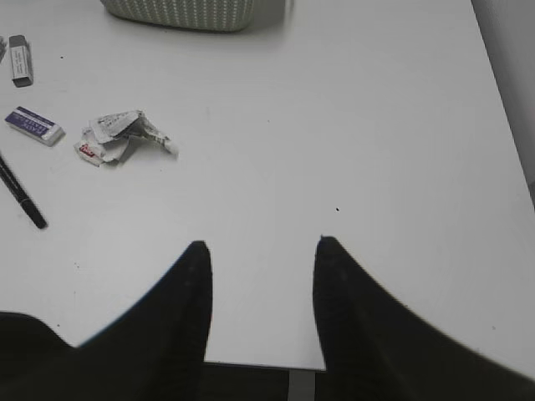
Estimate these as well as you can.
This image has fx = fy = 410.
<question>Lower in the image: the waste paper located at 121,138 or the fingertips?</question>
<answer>The fingertips.</answer>
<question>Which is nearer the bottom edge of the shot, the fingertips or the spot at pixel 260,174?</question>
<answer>The fingertips.</answer>
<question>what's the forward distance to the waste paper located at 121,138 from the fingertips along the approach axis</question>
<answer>25.4 centimeters.</answer>
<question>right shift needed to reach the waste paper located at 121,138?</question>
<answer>Nope.</answer>
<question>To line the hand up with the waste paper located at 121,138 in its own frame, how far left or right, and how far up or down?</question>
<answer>12.3 centimeters left and 4.0 centimeters down.</answer>
